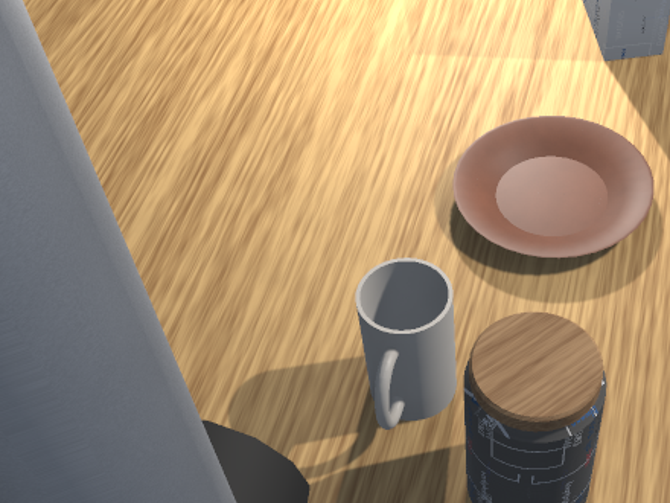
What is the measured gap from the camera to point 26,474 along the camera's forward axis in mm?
316

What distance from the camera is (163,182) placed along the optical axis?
948 millimetres

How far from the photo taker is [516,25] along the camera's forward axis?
104.6 centimetres

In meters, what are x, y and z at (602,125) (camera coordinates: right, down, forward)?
(0.245, -0.115, 0.903)

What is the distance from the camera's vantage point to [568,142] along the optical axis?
90.7 centimetres

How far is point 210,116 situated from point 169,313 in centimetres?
24.6

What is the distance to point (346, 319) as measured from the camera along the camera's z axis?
0.815 metres

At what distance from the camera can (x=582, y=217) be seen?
0.853 metres

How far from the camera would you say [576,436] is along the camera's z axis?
1.880 feet

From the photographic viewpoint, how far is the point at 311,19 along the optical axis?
1091mm

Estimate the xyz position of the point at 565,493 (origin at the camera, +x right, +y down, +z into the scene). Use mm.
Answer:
(149, 156, 624)
